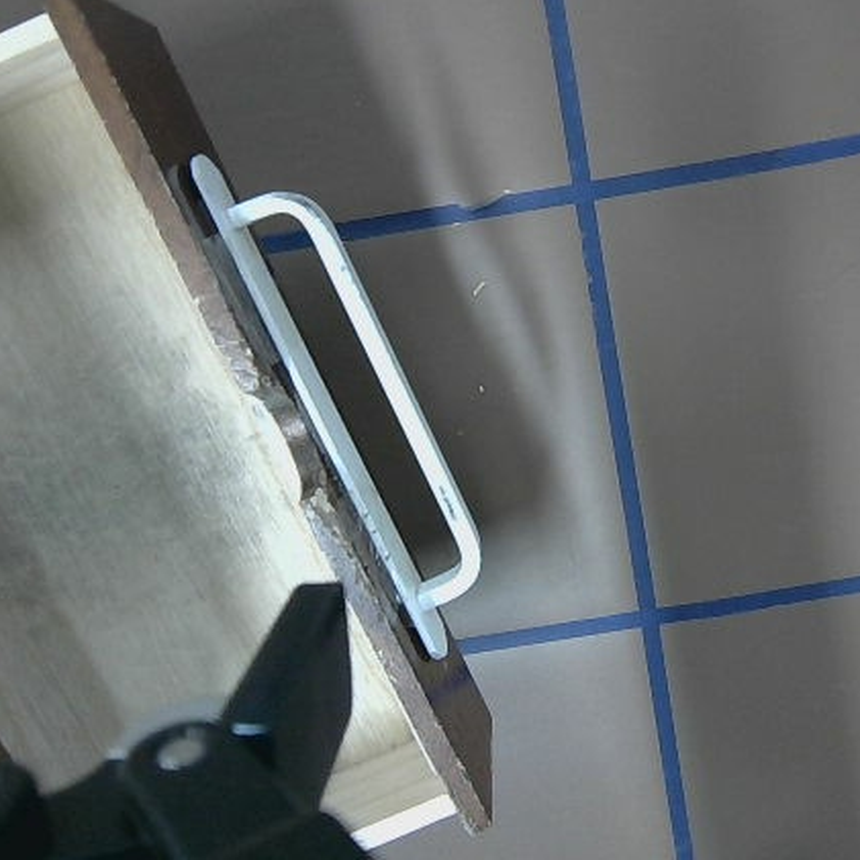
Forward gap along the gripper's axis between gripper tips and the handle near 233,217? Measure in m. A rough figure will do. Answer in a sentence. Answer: To be level with the handle near 233,217, the gripper must still advance 0.19 m.
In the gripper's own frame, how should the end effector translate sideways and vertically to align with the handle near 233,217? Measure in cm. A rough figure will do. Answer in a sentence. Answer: Aligning the claw with the handle near 233,217 in the gripper frame takes 13 cm left and 5 cm up.
